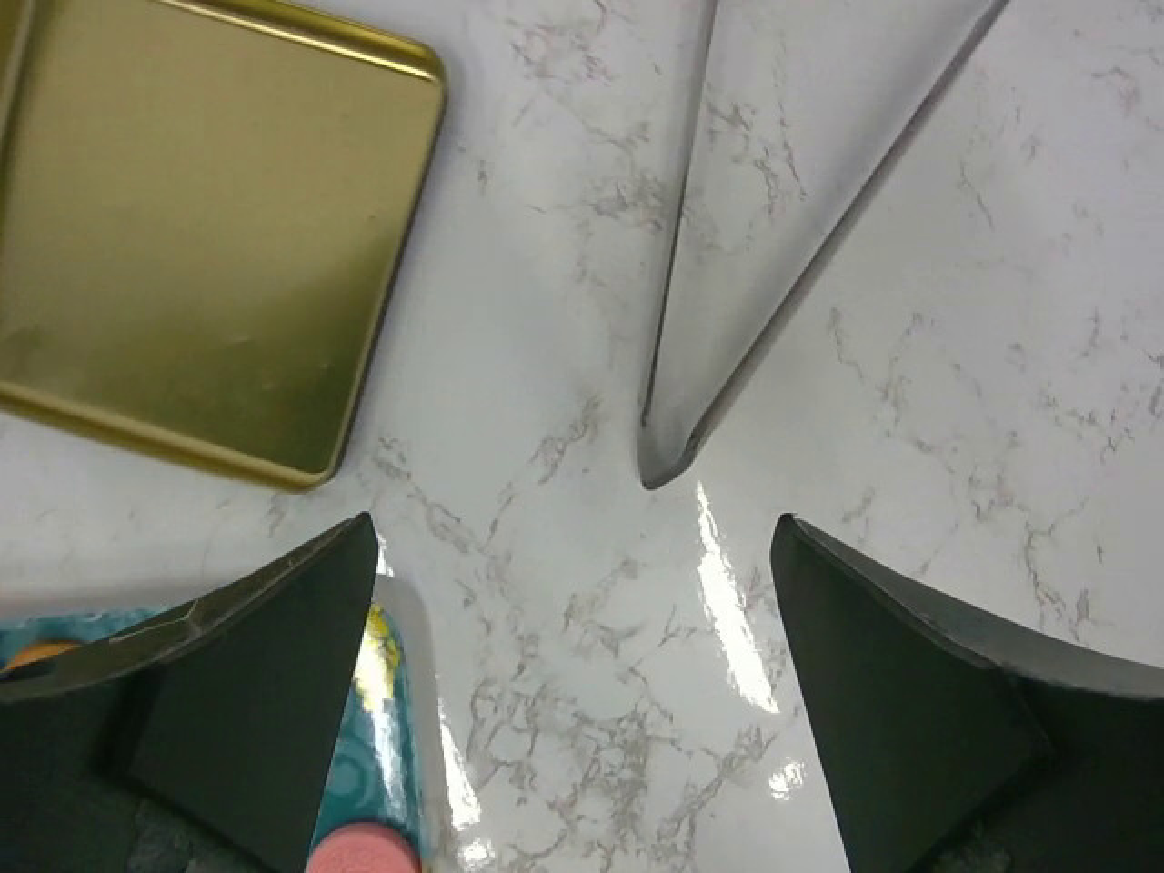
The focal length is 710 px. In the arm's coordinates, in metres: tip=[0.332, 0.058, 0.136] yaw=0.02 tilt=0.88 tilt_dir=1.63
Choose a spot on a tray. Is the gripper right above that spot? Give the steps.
Tray: at (215, 159)
Where the gripper would land: (589, 497)
Error right in the image: about -0.143 m
Error up in the image: about 0.134 m
Image right, in the arm's axes = (cos(yaw), sin(yaw)) = (cos(0.02), sin(0.02)) = (1.000, 0.020)
Image up, in the arm's axes = (-sin(yaw), cos(yaw)) = (-0.020, 1.000)
Move = error right * image right + error up * image up = -0.143 * (1.000, 0.020) + 0.134 * (-0.020, 1.000) = (-0.146, 0.131) m
Target = tip + move = (0.332, 0.058) + (-0.146, 0.131) = (0.186, 0.189) m
Length of the move = sqrt((-0.146)^2 + 0.131^2) = 0.196 m
Lined up (within 0.02 m)? 0.196 >= 0.02, so no
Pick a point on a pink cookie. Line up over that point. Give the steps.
Pink cookie: at (366, 846)
Where the gripper would land: (589, 497)
Error right in the image: about -0.086 m
Error up in the image: about -0.131 m
Image right, in the arm's axes = (cos(yaw), sin(yaw)) = (cos(0.02), sin(0.02)) = (1.000, 0.020)
Image up, in the arm's axes = (-sin(yaw), cos(yaw)) = (-0.020, 1.000)
Move = error right * image right + error up * image up = -0.086 * (1.000, 0.020) + (-0.131) * (-0.020, 1.000) = (-0.083, -0.133) m
Target = tip + move = (0.332, 0.058) + (-0.083, -0.133) = (0.249, -0.075) m
Length of the move = sqrt((-0.083)^2 + (-0.133)^2) = 0.157 m
Already lined up (within 0.02 m)? 0.157 >= 0.02, so no
